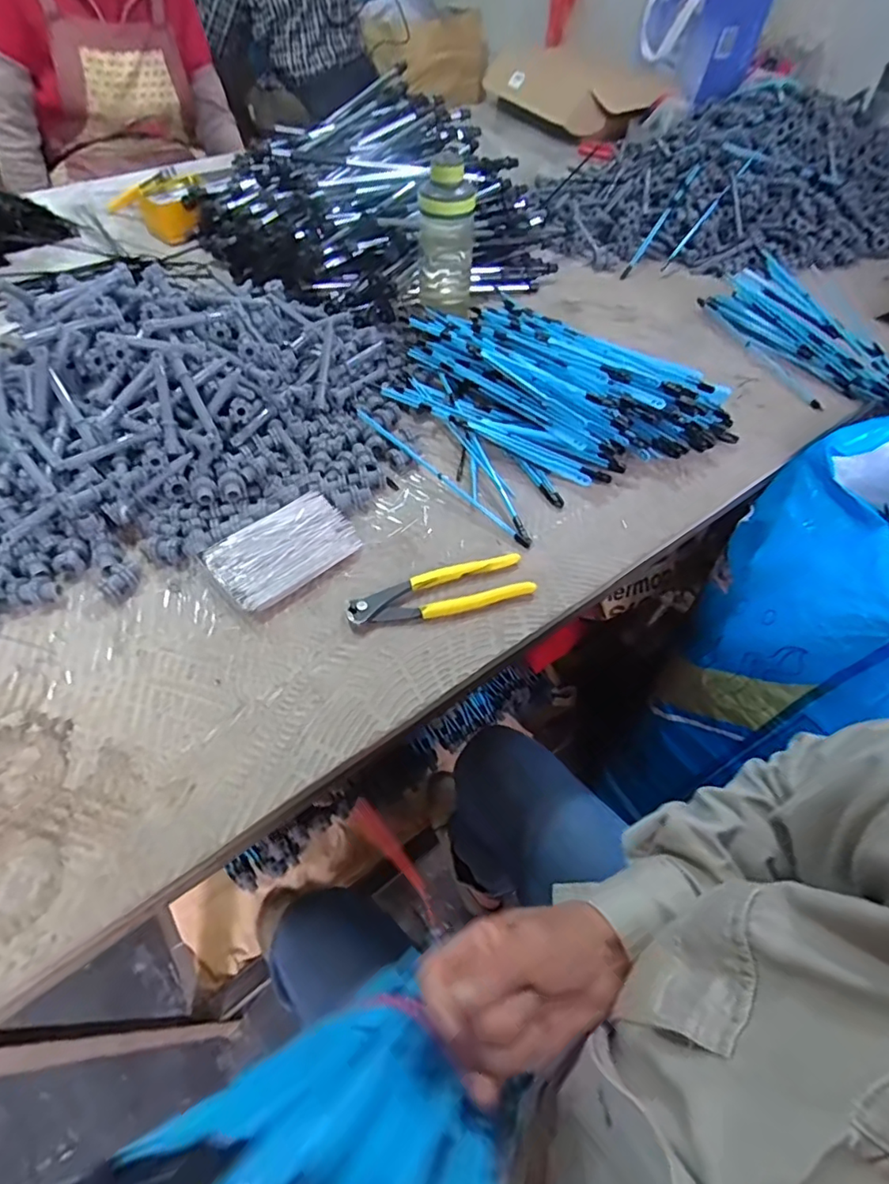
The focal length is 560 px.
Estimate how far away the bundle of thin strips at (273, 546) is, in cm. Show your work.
Edges: (222, 592), (342, 514)
Real size across the line of sight ≈ 13.3 cm
Size in the image = √((342 - 222)² + (592 - 514)²) = 143 px
Depth = focal length · real size / size in the image = 560 · 13.3 / 143 = 52.1 cm
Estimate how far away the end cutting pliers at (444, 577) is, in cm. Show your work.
Edges: (350, 624), (520, 554)
Real size across the line of sight ≈ 16.5 cm
Size in the image = √((520 - 350)² + (624 - 554)²) = 184 px
Depth = focal length · real size / size in the image = 560 · 16.5 / 184 = 50.2 cm
